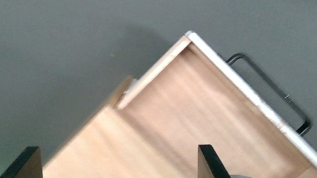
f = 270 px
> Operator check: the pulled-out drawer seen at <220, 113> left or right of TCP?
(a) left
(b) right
b
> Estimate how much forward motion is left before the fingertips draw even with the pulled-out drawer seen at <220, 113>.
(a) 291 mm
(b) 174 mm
a
